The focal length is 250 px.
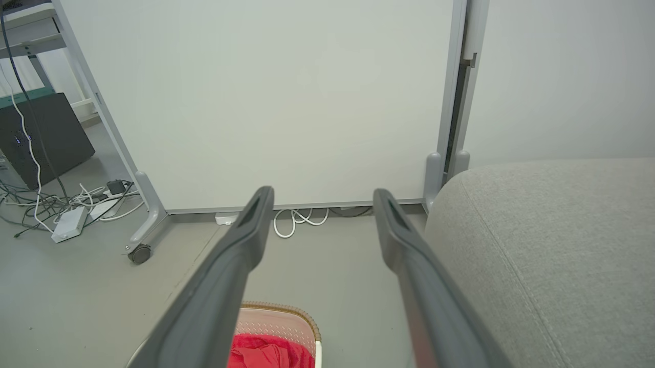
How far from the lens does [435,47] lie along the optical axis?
1.925 feet

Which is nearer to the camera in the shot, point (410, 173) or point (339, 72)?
point (339, 72)

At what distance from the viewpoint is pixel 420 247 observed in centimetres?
7.6

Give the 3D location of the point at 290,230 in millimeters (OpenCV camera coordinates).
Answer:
(-121, 166, 864)

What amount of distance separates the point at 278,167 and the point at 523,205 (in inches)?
24.69

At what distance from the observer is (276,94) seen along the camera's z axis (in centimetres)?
67.2

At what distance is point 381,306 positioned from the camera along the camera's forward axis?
0.601m

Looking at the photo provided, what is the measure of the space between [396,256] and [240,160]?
768 millimetres

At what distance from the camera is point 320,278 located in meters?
0.688

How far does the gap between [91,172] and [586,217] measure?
218.9 centimetres

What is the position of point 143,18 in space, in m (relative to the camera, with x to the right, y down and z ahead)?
(-0.451, -0.408, 0.594)

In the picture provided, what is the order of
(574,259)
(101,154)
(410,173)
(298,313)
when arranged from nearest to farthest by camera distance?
1. (574,259)
2. (298,313)
3. (410,173)
4. (101,154)

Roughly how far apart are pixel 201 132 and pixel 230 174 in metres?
0.155

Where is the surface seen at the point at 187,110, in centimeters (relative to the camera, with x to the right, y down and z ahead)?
(-39.7, -20.8, 71.1)

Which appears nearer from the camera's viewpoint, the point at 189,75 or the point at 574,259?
the point at 574,259

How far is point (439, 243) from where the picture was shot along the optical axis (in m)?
0.422

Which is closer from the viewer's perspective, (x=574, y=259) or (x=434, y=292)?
(x=434, y=292)

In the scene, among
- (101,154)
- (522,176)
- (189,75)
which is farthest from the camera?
(101,154)

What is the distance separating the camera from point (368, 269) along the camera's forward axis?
0.696 meters

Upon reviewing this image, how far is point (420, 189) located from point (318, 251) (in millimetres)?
378

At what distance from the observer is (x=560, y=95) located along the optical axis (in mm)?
607

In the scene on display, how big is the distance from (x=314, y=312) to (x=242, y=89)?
23.79 inches

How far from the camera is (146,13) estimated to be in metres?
0.589
